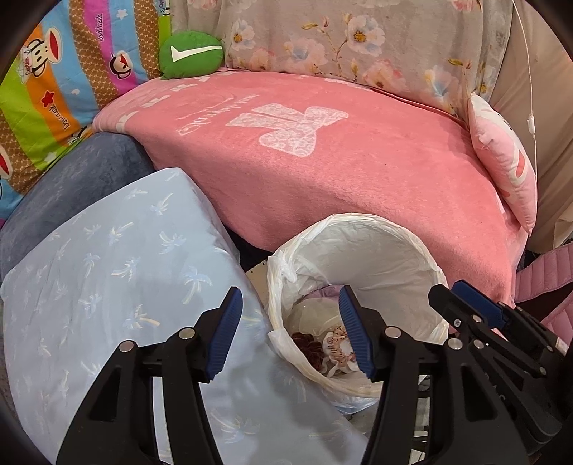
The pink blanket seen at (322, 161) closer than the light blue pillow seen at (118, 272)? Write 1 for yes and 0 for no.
0
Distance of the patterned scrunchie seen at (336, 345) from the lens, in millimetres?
The patterned scrunchie seen at (336, 345) sits about 333 millimetres away.
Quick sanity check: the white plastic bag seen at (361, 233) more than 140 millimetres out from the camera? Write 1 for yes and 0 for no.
1
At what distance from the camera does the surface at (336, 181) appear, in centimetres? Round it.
Roughly 33 centimetres.
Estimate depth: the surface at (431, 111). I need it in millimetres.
It's roughly 629 millimetres from the lens.
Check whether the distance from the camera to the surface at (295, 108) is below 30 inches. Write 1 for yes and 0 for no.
1
